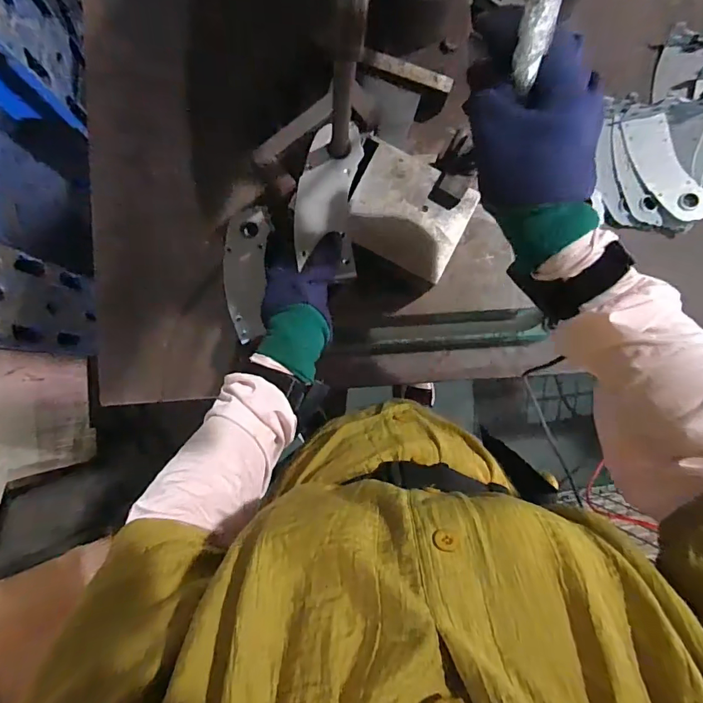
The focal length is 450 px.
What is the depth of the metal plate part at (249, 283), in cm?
59.8
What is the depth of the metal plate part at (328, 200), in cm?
48.3
